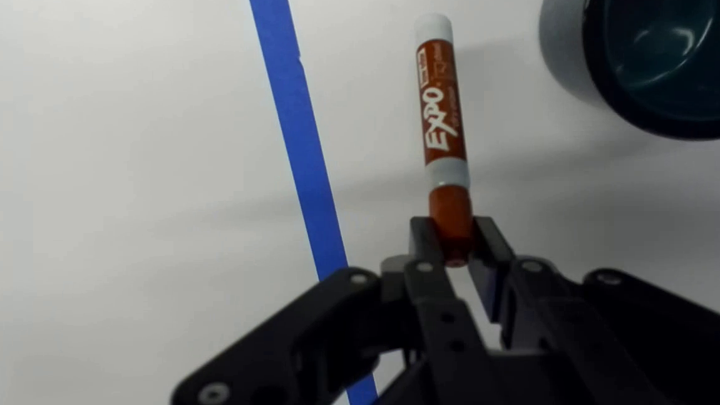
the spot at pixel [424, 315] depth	3.9 in
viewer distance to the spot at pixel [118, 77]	11.9 in
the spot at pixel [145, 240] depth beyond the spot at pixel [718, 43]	4.2 in
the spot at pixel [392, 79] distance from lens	11.1 in
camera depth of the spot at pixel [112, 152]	12.6 in
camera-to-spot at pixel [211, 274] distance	13.5 in
